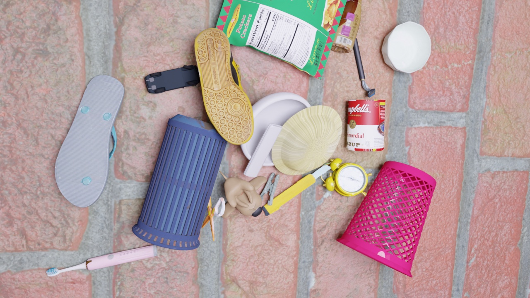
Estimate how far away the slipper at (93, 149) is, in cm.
77.0
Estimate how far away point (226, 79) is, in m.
0.728
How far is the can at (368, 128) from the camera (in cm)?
89.5
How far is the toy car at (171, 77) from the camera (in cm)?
79.7
